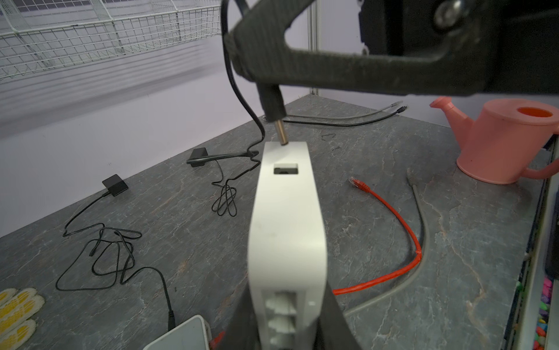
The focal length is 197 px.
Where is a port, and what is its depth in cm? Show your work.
Location: (285, 169)
Edge pixels: (273, 169), (297, 168)
Apparent size = √((297 - 273)² + (169 - 168)²) = 24 px
True size ≈ 1.1 cm
Distance = focal length · true size / apparent size = 197 · 1.1 / 24 = 9.0 cm
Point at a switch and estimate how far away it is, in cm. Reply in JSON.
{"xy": [185, 337], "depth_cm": 22.9}
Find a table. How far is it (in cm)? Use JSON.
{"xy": [453, 242], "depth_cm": 29.6}
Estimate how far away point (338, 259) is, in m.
0.298
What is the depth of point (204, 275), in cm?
30.4
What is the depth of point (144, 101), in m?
0.532
